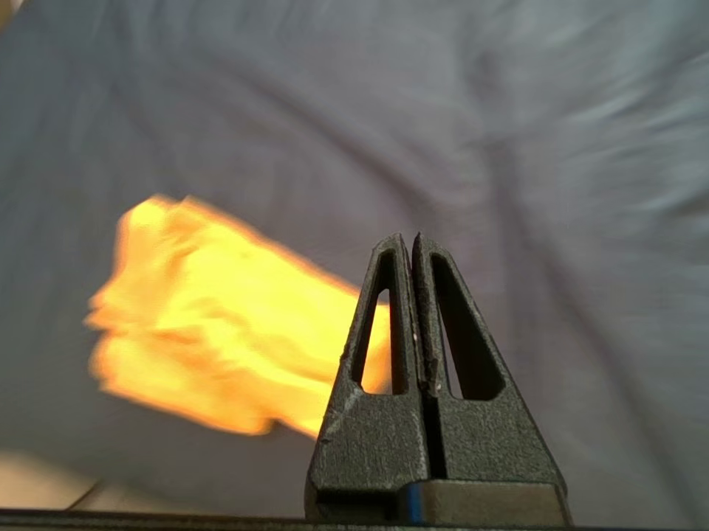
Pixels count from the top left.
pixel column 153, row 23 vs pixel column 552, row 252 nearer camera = Pixel column 552, row 252
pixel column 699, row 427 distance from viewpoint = 15 inches
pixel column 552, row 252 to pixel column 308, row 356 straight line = 10 inches
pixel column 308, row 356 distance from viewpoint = 16 inches
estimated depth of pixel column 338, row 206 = 20 inches
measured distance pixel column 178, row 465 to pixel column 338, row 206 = 12 inches
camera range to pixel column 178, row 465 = 17 inches
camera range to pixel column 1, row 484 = 18 inches
